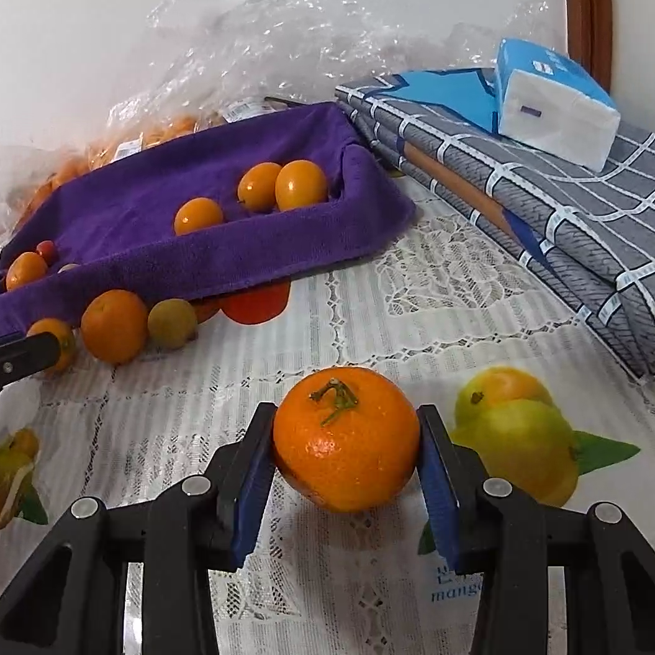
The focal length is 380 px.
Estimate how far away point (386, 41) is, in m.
0.37
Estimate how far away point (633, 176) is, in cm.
21.2
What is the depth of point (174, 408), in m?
0.15
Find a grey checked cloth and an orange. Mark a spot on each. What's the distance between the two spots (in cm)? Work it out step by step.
Grey checked cloth: at (648, 243), depth ≈ 15.2 cm
Orange: at (344, 425), depth ≈ 9.1 cm
Difference in the image plane ≈ 17.1 cm
Depth difference = 15.2 − 9.1 = 6.1 cm
Total distance = √(difference in the image plane² + depth difference²) = √(17.1² + 6.1²) = 18.2 cm
